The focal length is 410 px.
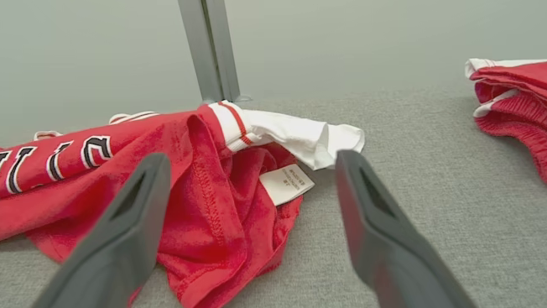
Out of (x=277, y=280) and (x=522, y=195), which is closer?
(x=277, y=280)

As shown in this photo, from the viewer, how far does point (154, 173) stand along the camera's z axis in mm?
97

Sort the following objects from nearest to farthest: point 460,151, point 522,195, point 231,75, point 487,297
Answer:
point 487,297, point 522,195, point 460,151, point 231,75

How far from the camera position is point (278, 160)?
1.013 feet

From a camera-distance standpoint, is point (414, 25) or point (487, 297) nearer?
point (487, 297)

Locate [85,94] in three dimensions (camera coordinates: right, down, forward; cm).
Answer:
(-36.9, -11.6, 78.4)

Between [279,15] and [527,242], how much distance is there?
54.3cm

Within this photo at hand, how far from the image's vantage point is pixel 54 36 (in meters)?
0.722

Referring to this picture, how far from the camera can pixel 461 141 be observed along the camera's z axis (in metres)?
0.340

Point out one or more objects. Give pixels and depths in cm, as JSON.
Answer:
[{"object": "bunched hem", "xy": [221, 225], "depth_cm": 24.3}, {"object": "garment", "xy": [53, 192], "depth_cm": 27.1}]

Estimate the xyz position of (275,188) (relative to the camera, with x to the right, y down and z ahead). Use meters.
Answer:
(0.001, 0.023, 0.286)

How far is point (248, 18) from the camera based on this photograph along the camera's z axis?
698 mm

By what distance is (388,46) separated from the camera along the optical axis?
2.347 ft

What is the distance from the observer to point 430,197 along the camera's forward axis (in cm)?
28.7

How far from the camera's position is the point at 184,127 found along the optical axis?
24.2cm

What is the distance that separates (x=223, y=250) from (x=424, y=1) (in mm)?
589

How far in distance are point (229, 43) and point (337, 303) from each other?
1.892 feet
